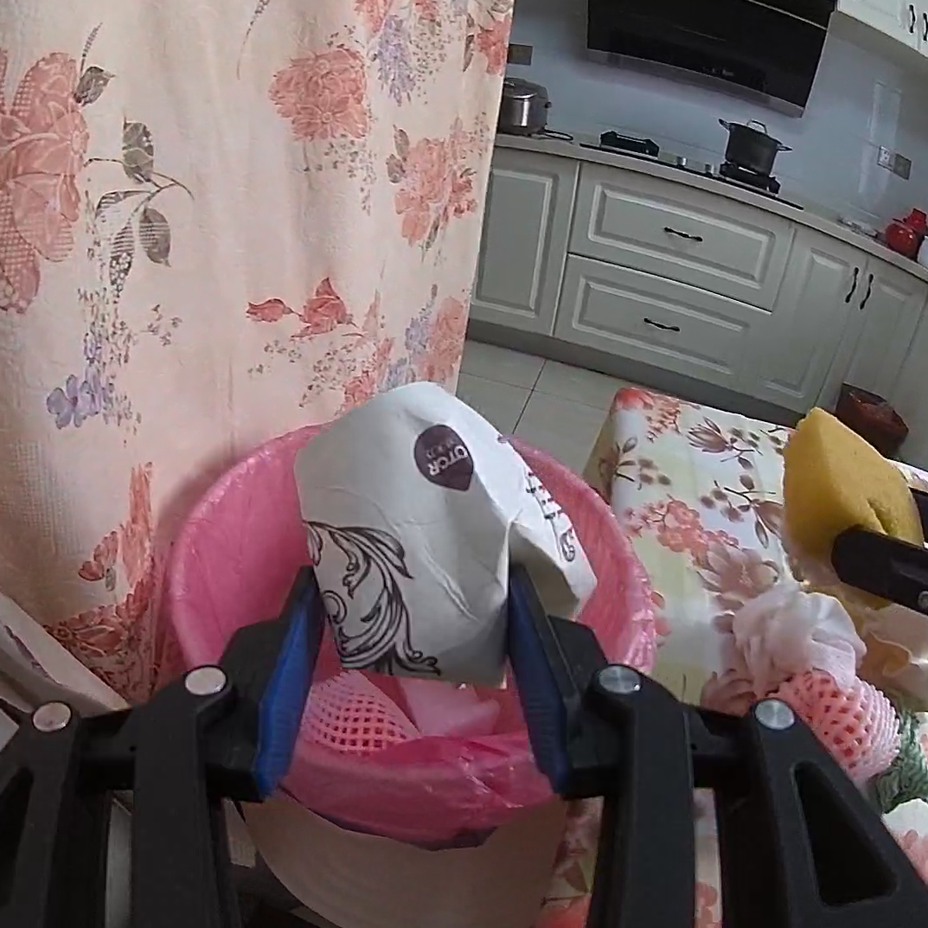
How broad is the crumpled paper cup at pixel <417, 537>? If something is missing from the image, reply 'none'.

The crumpled paper cup at pixel <417, 537> has a width of 0.054m.

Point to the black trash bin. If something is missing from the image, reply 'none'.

none

